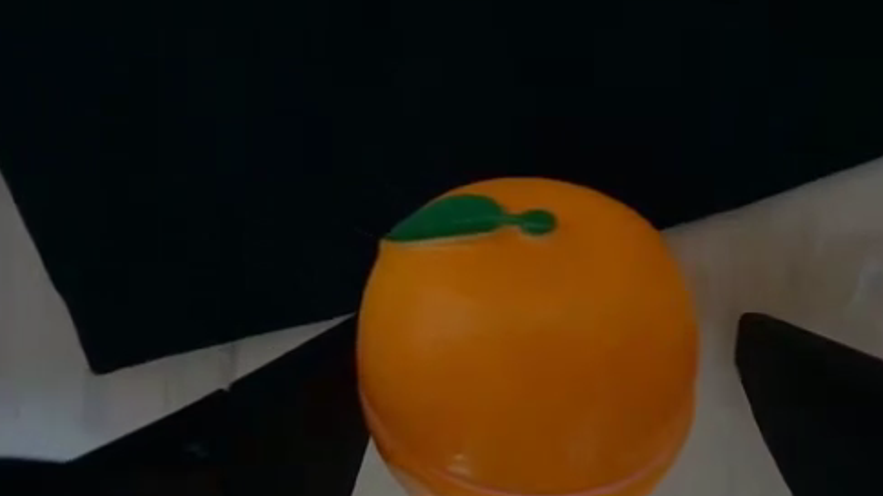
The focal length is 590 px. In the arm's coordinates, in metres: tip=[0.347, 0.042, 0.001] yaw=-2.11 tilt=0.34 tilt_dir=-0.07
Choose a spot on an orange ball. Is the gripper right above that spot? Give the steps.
Orange ball: pixel (529, 324)
Going straight down, the gripper lands at: (564, 348)
Offset right in the image ≈ -0.003 m
Offset up in the image ≈ 0.010 m
Image right, in the arm's axes = (cos(yaw), sin(yaw)) = (cos(-2.11), sin(-2.11)) = (-0.513, -0.858)
Image up, in the arm's axes = (-sin(yaw), cos(yaw)) = (0.858, -0.513)
Move = offset right × image right + offset up × image up = -0.003 × (-0.513, -0.858) + 0.010 × (0.858, -0.513) = (0.010, -0.003) m
New position = tip + move = (0.347, 0.042) + (0.010, -0.003) = (0.357, 0.039) m
Distance to move = √(0.010² + (-0.003)²) = 0.010 m
Lined up (within 0.02 m)? 0.010 < 0.02, so yes
